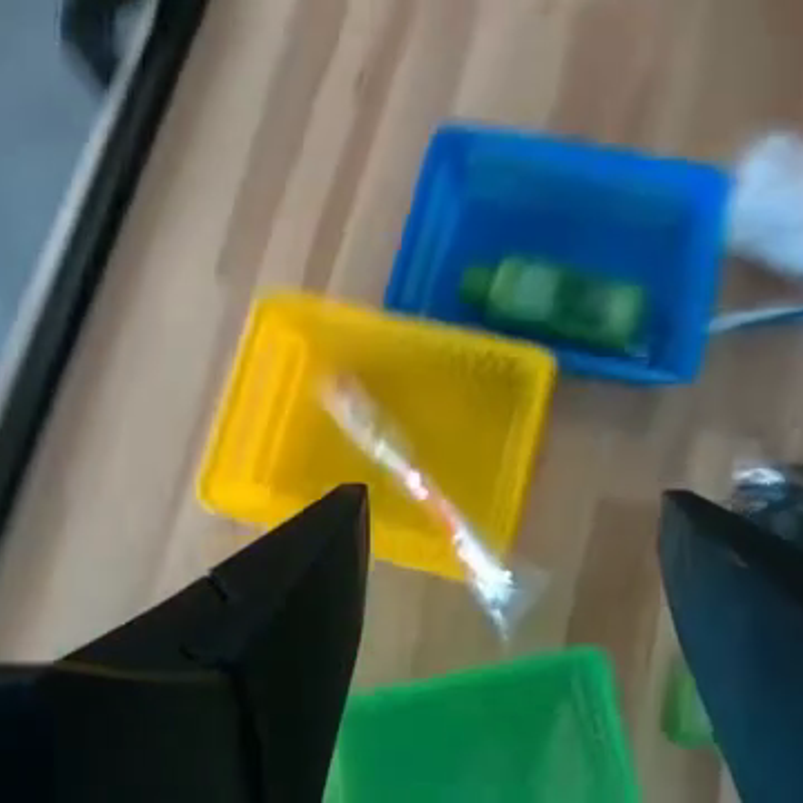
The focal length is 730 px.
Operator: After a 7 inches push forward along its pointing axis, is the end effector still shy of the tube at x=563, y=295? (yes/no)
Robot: Yes.
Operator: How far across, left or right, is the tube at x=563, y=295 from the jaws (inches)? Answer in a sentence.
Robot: The left/right gap between the gripper fingers and the tube at x=563, y=295 measures 1.9 inches to the right.
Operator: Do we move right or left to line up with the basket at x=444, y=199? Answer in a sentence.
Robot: Relative to the end effector, the basket at x=444, y=199 falls on the left.
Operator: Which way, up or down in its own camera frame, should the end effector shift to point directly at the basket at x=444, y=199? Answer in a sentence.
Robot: For pointing at the basket at x=444, y=199, the required shift in the wrist image is up.
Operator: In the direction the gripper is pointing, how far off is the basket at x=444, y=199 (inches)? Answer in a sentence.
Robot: To be level with the basket at x=444, y=199, the gripper must still advance 12.8 inches.
